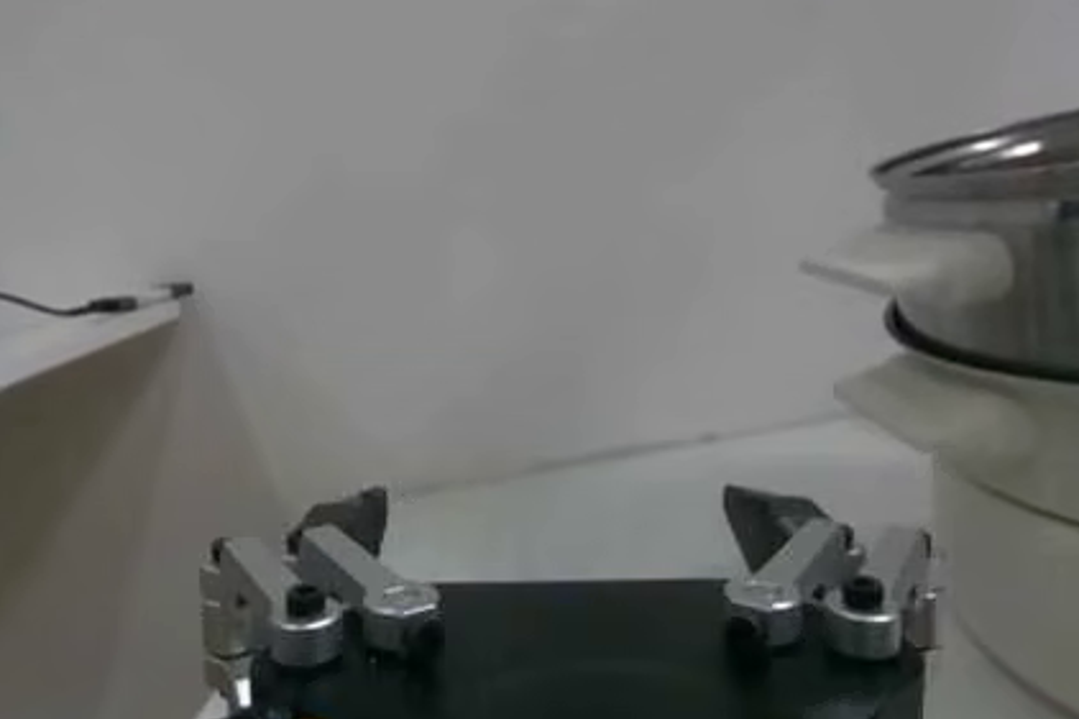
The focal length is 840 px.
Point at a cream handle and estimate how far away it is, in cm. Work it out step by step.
Position in the image: (934, 269)
Edges: (806, 259), (1010, 274)
Size in the image = √((1010 − 806)² + (274 − 259)²) = 205 px
Physical size ≈ 7.8 cm
Depth = focal length × physical size ÷ size in the image = 840 × 7.8 ÷ 205 = 32.0 cm
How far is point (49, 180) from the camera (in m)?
0.710
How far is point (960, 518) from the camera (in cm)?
35.8
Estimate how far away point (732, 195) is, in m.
0.666
